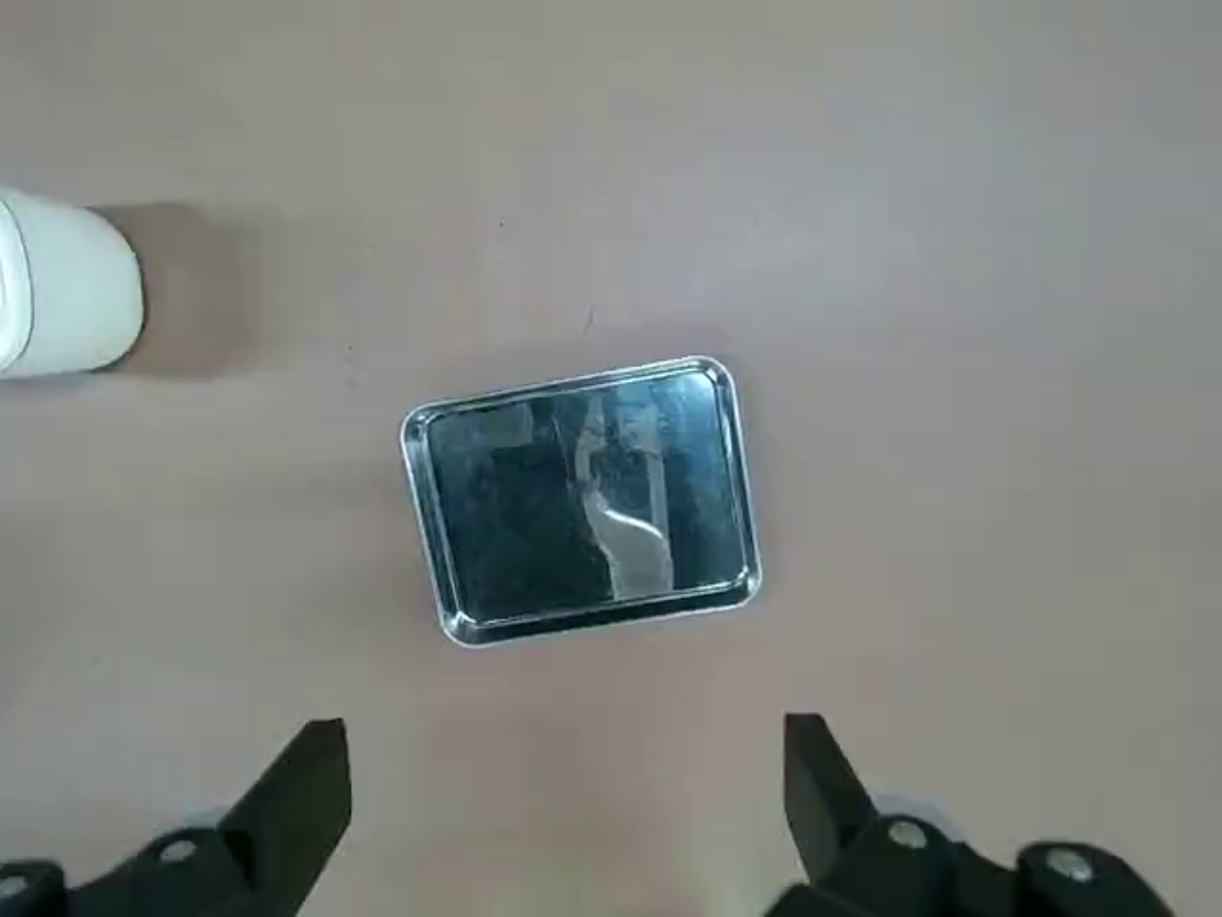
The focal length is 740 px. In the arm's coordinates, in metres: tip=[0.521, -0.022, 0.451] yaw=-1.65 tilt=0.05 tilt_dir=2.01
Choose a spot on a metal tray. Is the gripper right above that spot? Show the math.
Metal tray: pixel (583, 501)
Going straight down, the gripper lands at: (631, 451)
Offset right in the image ≈ -0.039 m
Offset up in the image ≈ -0.040 m
Image right, in the arm's axes = (cos(yaw), sin(yaw)) = (cos(-1.65), sin(-1.65)) = (-0.079, -0.997)
Image up, in the arm's axes = (-sin(yaw), cos(yaw)) = (0.997, -0.079)
Move = offset right × image right + offset up × image up = -0.039 × (-0.079, -0.997) + (-0.040) × (0.997, -0.079) = (-0.037, 0.042) m
Goal = tip + move = (0.521, -0.022) + (-0.037, 0.042) = (0.484, 0.020) m
Distance to move = √((-0.037)² + 0.042²) = 0.056 m
Lined up (within 0.02 m)? 0.056 ≥ 0.02, so no
